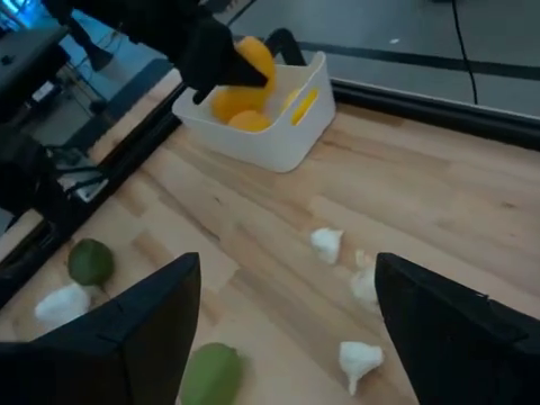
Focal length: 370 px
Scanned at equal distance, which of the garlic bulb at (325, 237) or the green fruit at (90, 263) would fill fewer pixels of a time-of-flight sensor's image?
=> The garlic bulb.
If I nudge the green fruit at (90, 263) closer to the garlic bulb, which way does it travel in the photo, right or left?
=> Right.
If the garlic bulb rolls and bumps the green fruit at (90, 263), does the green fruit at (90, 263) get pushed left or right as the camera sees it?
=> Left.
